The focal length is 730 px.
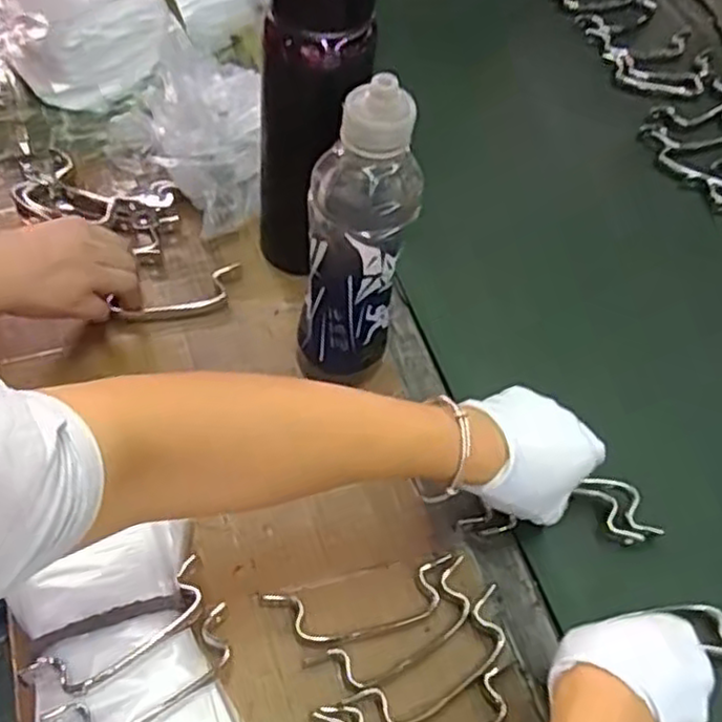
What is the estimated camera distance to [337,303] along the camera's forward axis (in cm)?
51.9

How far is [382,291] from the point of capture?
1.708ft

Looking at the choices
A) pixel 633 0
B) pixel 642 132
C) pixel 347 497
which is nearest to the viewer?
pixel 347 497

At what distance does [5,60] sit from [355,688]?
0.699 meters

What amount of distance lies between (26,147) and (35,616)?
458mm

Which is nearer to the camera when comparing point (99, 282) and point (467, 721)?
point (467, 721)

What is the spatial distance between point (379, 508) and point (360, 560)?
4.4 centimetres

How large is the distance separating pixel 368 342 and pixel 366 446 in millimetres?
169

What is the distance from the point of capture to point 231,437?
0.360 meters

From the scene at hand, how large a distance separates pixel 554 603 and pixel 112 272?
401 mm

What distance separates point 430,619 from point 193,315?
0.309 metres

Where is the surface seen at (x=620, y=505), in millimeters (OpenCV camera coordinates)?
(182, 107, 525)

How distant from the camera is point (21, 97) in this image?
743 millimetres

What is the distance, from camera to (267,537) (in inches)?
19.43

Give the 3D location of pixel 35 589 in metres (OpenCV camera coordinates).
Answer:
(-0.206, 0.144, 0.423)

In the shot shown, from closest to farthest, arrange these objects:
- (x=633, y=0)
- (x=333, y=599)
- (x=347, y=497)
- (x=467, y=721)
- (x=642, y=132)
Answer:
(x=467, y=721), (x=333, y=599), (x=347, y=497), (x=642, y=132), (x=633, y=0)

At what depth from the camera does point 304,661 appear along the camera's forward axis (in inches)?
17.22

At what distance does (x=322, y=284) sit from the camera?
20.25 inches

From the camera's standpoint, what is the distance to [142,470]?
337 mm

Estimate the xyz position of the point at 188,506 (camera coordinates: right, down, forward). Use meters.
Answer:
(-0.090, 0.077, 0.361)

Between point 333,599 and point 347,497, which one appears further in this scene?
point 347,497

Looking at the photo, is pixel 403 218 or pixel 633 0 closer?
pixel 403 218

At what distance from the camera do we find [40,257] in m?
0.514
